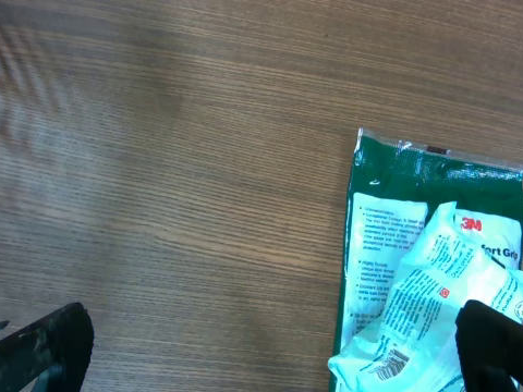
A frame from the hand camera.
Operator: What distance along the pointing axis separates the jaws from the green packet located at <412, 175>?
(A) 129 centimetres (B) 16 centimetres (C) 65 centimetres (D) 32 centimetres
Robot: (B) 16 centimetres
Operator: Relative to the gripper, is the green packet located at <412, 175> on the left?
(A) No (B) Yes
Robot: (A) No
